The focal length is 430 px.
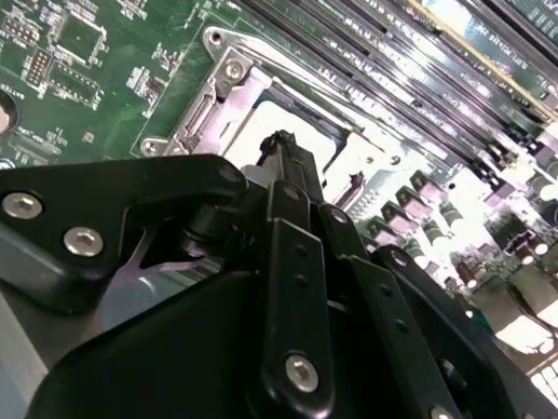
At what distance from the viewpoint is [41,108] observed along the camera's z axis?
0.178 m

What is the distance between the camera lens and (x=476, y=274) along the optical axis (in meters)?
0.230

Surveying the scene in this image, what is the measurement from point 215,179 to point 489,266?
0.180 metres

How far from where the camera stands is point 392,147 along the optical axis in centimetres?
19.2

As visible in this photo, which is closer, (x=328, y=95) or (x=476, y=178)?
(x=328, y=95)

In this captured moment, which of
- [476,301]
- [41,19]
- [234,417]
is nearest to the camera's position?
[234,417]

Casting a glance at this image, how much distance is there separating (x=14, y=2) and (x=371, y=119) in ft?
0.495

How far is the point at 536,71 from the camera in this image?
0.581 ft

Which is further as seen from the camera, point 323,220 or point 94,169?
point 323,220

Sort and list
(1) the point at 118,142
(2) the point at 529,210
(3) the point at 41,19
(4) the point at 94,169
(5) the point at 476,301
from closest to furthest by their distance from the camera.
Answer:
(4) the point at 94,169 < (3) the point at 41,19 < (1) the point at 118,142 < (2) the point at 529,210 < (5) the point at 476,301

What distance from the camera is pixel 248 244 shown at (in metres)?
0.111

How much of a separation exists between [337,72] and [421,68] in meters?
0.034

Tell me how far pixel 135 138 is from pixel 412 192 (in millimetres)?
131

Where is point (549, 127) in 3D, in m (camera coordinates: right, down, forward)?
(0.106, -0.032, 0.171)

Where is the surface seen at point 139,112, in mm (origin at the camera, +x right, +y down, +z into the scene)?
(-60, -42, 181)

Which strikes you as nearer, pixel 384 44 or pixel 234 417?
pixel 234 417

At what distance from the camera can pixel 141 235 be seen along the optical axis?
9.8cm

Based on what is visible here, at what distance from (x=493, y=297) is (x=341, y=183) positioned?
0.355ft

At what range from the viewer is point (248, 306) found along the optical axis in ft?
0.275

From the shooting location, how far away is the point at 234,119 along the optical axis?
0.577ft

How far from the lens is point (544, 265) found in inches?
8.83

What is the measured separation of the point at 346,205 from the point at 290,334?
13.2cm

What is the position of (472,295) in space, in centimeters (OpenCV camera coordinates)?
(10.6, 4.7, 24.2)
